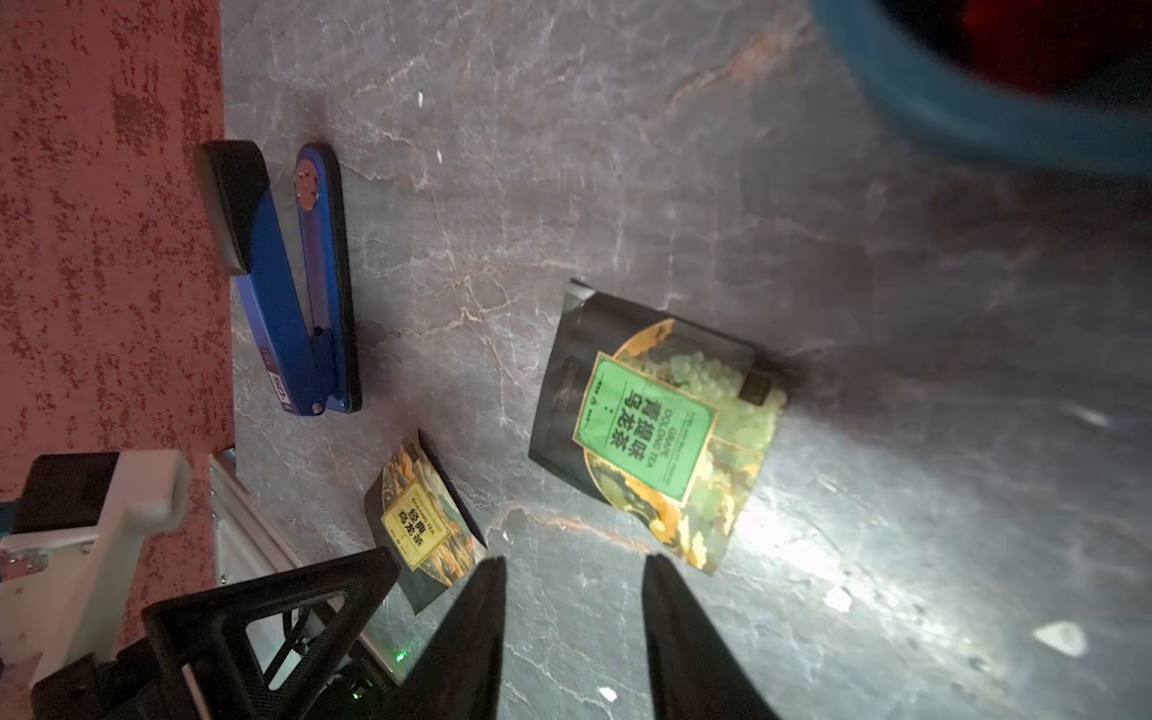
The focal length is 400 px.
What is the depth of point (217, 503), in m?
0.449
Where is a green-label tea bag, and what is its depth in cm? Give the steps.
Location: (655, 423)
Edges: (542, 385), (759, 470)
Apparent span = √((759 − 542)² + (470 − 385)²) = 233 px
Real span ≈ 9.0 cm
Depth = focal length × real span / apparent span = 400 × 9.0 / 233 = 15.5 cm
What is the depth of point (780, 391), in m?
0.130
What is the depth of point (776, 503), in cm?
13.8
